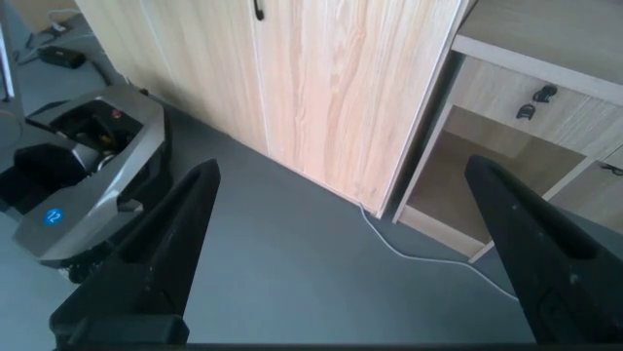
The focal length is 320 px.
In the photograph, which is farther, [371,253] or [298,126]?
[371,253]

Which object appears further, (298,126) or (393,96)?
(298,126)

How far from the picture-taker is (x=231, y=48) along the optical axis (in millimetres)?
791

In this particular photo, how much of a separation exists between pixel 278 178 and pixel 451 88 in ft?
2.24

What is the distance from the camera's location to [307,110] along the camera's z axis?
2.643ft

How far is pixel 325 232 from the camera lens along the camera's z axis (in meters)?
1.04

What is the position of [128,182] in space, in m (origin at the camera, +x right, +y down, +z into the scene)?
(-0.468, 0.005, 0.845)

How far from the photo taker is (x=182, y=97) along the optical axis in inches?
42.88

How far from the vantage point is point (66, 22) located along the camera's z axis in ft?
4.70

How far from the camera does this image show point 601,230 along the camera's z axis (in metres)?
1.08

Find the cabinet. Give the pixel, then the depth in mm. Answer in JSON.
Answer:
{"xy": [340, 79], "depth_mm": 685}

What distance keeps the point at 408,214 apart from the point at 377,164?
268 millimetres

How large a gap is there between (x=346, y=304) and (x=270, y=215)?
36.2 cm

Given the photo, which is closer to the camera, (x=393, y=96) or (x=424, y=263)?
(x=393, y=96)

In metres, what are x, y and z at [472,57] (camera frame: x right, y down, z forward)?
(0.274, -0.206, 0.533)

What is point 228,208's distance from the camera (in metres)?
1.07

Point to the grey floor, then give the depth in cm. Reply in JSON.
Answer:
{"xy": [291, 263], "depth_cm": 97.4}

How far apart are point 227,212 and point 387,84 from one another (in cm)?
66.5

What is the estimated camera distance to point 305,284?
94.2cm
